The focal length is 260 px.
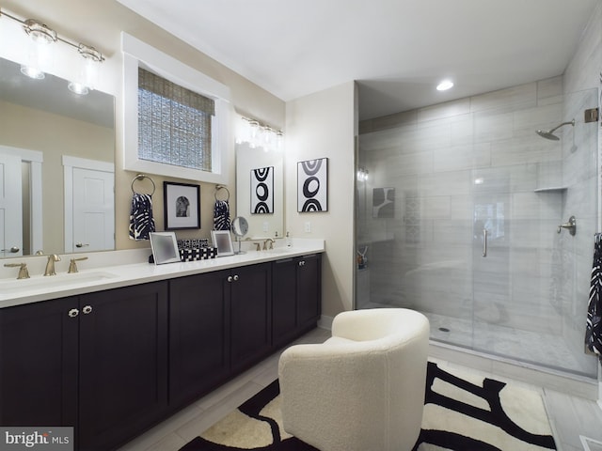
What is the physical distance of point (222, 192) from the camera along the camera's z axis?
2441 mm

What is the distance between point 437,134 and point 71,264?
146 inches

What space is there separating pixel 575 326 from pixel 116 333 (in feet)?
11.0

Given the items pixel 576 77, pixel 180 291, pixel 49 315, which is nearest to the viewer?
pixel 49 315

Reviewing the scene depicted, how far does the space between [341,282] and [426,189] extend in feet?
5.42

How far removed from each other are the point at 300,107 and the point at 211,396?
9.57 ft

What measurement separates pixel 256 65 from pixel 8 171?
2.00m

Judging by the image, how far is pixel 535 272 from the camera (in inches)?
106

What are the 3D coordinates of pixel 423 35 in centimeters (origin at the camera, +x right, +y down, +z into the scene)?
(96, -149, 205)

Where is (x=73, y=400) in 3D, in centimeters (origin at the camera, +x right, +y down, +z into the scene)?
(-98, 76, 114)

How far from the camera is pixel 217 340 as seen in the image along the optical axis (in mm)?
1756

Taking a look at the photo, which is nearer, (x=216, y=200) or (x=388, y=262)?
(x=216, y=200)

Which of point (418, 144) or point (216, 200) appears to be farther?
point (418, 144)

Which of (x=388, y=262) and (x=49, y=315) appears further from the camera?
(x=388, y=262)

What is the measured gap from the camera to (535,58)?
232cm

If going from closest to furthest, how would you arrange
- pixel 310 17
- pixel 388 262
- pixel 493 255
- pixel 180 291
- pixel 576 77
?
1. pixel 180 291
2. pixel 310 17
3. pixel 576 77
4. pixel 493 255
5. pixel 388 262

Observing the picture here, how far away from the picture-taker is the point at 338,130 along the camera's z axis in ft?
9.20

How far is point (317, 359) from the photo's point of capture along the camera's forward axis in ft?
3.51

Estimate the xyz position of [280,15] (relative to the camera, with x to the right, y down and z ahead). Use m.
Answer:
(-0.15, -1.51, 1.89)

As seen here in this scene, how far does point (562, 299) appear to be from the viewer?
244 centimetres

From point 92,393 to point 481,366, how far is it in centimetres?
268

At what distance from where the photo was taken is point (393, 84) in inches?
110

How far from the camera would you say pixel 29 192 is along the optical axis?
1.38m
